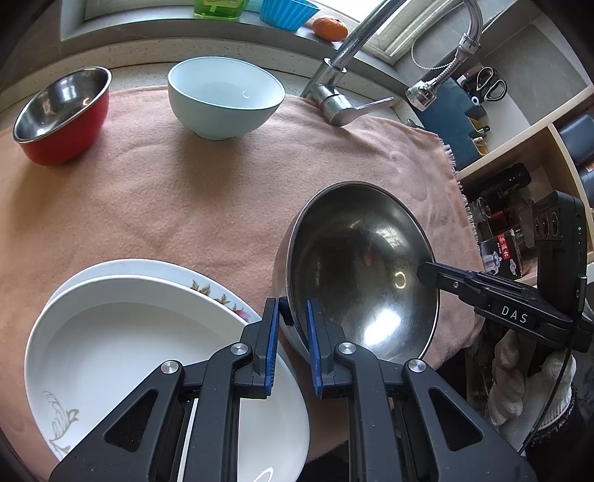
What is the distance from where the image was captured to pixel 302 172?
0.758 feet

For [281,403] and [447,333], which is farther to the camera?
[447,333]

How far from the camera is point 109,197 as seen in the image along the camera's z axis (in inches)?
5.47

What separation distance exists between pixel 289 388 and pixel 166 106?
282 mm

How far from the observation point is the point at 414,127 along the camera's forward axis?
1.321 feet

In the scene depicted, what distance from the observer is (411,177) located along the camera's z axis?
1.105 feet

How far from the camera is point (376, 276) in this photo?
185 mm

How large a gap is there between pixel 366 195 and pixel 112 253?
20.2 cm

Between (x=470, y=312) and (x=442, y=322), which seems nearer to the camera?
(x=442, y=322)

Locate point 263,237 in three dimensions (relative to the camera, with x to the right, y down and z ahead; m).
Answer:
(-0.025, -0.007, 0.190)

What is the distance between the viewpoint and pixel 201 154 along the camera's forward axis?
0.615 feet

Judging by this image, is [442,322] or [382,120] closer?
[442,322]

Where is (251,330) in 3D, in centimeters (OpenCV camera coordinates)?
(-1.8, 3.6, 9.3)

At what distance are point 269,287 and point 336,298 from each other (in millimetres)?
54

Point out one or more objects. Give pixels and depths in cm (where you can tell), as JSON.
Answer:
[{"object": "chrome faucet", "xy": [334, 104], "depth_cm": 25.5}, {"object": "large steel bowl", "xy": [356, 274], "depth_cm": 18.2}, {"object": "pink towel", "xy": [185, 193], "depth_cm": 17.0}, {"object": "pale blue bowl", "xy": [222, 96], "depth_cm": 19.3}, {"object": "blue cup", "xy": [286, 13]}, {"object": "red bowl", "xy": [62, 111]}]

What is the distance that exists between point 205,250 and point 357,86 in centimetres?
50.4

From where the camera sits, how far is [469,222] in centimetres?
38.8

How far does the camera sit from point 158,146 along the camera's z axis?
6.71 inches
